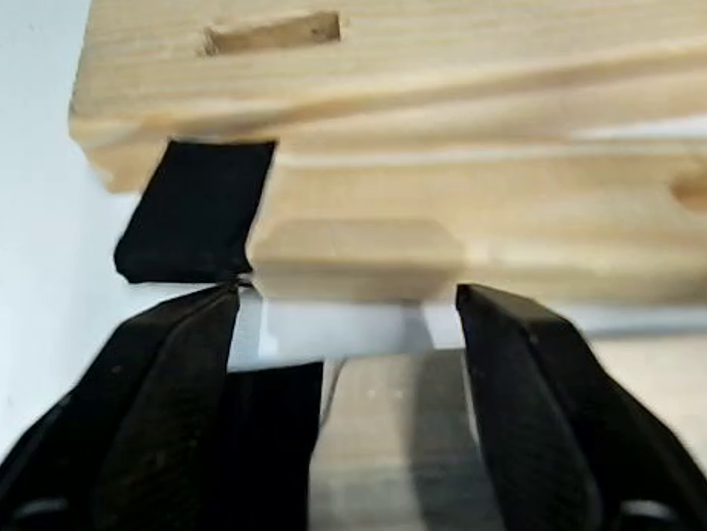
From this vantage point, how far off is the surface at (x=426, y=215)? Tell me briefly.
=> The surface at (x=426, y=215) has a depth from the camera of 102 mm.
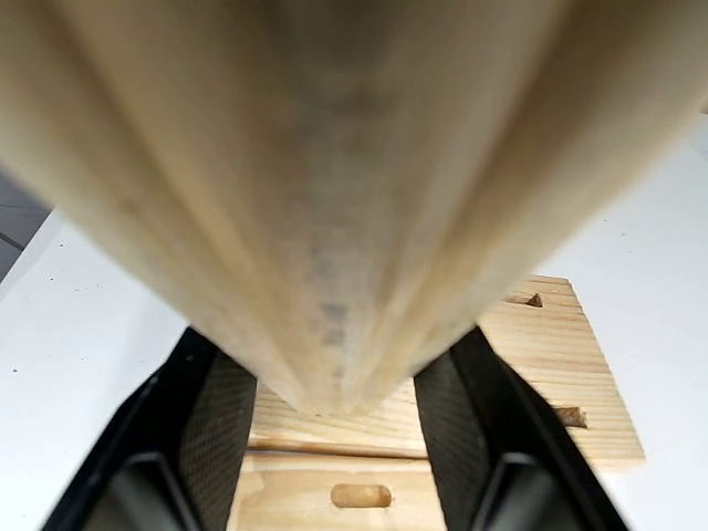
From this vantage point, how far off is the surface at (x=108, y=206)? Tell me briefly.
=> The surface at (x=108, y=206) has a depth from the camera of 49 mm.
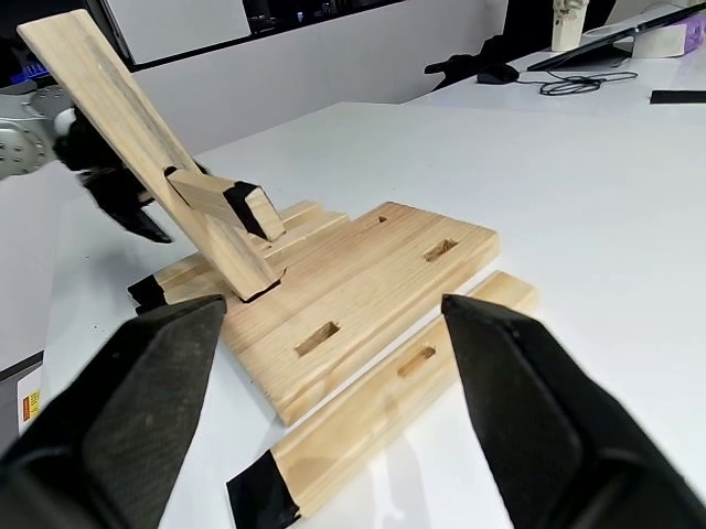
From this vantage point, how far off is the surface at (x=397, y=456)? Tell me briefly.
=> The surface at (x=397, y=456) has a depth from the camera of 182 mm.
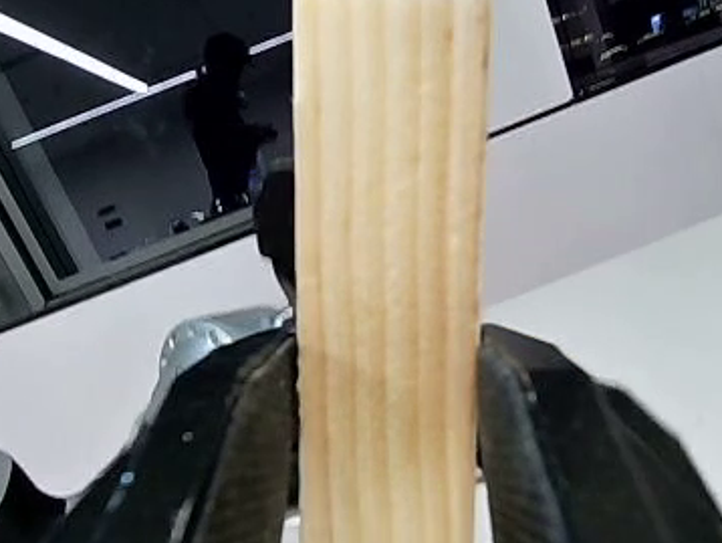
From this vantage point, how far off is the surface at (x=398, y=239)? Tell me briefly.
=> The surface at (x=398, y=239) has a depth from the camera of 93 mm.
